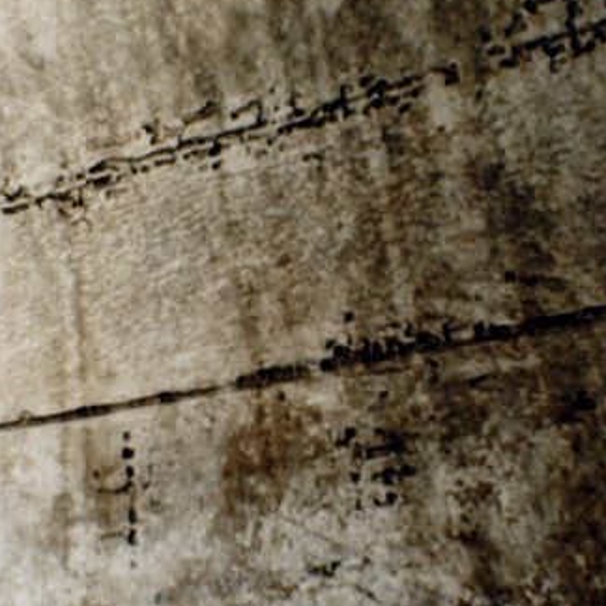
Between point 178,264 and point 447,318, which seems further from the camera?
point 178,264

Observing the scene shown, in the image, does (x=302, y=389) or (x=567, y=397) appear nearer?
(x=567, y=397)

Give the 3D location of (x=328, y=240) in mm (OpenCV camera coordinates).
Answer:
(29, -77, 753)

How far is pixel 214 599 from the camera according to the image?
67cm

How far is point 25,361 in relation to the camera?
2.72 feet

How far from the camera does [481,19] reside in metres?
0.72

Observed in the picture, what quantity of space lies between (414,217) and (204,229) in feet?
0.90

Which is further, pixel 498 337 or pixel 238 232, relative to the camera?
pixel 238 232

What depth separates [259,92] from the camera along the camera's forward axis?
0.78 m

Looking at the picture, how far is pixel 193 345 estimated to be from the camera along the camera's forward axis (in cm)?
77

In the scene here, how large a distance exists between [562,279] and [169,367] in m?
0.48

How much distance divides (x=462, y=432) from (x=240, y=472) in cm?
26

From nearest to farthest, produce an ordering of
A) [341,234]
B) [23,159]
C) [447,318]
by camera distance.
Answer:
[447,318] < [341,234] < [23,159]

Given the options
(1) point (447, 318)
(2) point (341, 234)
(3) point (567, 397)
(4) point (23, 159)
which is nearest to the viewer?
(3) point (567, 397)

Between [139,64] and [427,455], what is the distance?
625 millimetres

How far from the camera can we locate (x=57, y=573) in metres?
0.73

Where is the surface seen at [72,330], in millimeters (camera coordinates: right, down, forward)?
(-326, 39, 820)

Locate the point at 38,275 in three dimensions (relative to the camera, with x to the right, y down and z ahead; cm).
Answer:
(-39, -4, 85)

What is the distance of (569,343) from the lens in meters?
0.66

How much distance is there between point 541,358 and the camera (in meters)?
0.67

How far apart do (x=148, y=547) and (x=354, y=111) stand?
593 mm

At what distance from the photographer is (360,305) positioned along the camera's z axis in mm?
728

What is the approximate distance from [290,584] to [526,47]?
67cm
